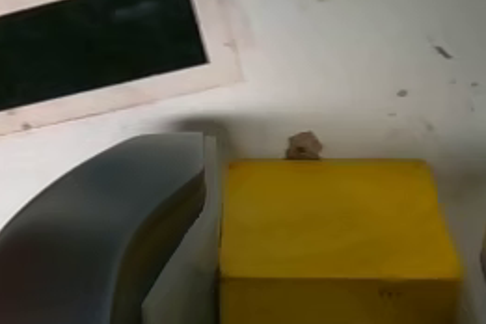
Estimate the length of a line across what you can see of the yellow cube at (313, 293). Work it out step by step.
Real span ≈ 3.6 cm
Opposite edges: (220, 293), (460, 293)
Span in the image = 460 - 220 = 240 px
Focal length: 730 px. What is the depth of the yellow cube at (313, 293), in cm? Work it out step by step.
Distance from the camera = focal length × real span / span in the image = 730 × 3.6 / 240 = 10.9 cm
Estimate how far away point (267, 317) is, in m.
0.112
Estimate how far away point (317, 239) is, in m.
0.118
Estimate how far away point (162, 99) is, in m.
0.139
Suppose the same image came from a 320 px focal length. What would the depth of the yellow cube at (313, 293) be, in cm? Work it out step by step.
Distance from the camera = focal length × real span / span in the image = 320 × 3.6 / 240 = 4.8 cm
